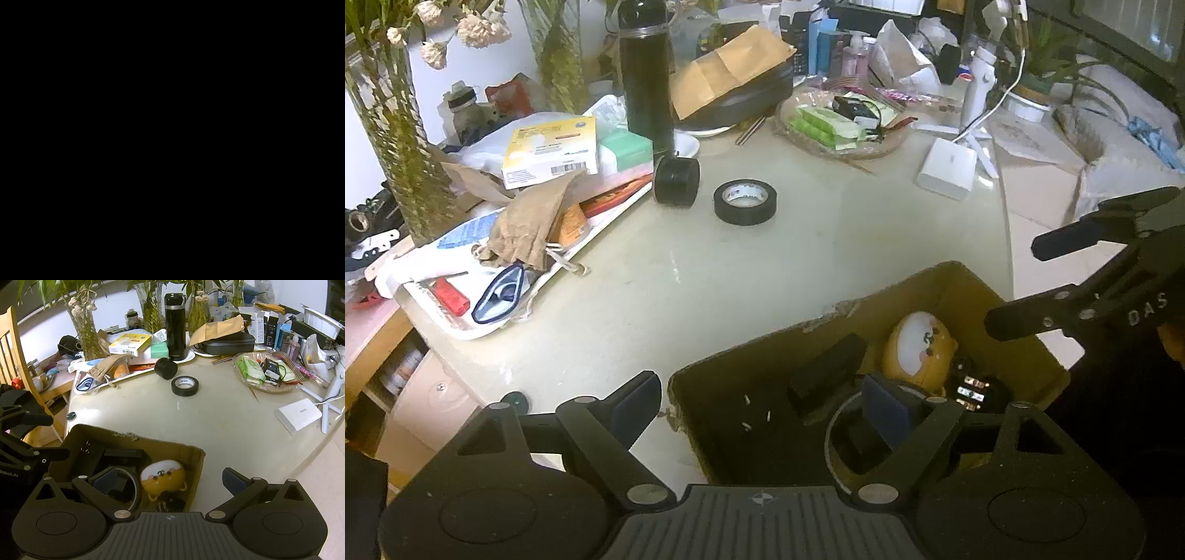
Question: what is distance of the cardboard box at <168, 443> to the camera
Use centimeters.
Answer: About 23.0 centimeters

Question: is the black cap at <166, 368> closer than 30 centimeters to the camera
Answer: No

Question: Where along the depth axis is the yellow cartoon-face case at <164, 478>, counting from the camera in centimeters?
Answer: About 22.3 centimeters

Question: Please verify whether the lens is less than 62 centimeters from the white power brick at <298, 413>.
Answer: Yes

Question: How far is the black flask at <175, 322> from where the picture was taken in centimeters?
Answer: About 42.3 centimeters

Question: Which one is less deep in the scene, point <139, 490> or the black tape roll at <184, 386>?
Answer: Point <139, 490>

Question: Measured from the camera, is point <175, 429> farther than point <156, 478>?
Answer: Yes

